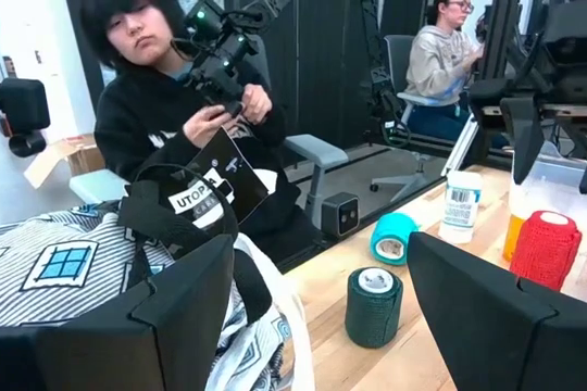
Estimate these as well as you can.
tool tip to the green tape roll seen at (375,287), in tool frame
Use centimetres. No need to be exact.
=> right: 5 cm, down: 12 cm, forward: 15 cm
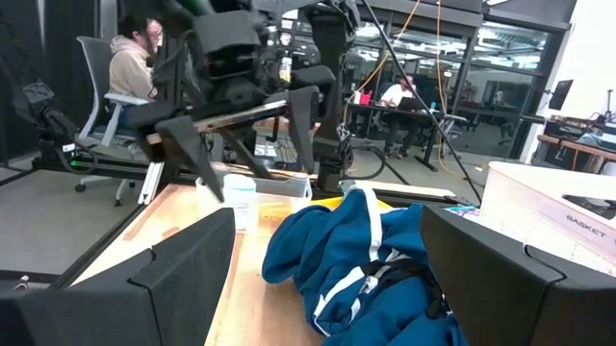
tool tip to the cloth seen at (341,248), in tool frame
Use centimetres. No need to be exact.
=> right: 3 cm, down: 13 cm, forward: 18 cm
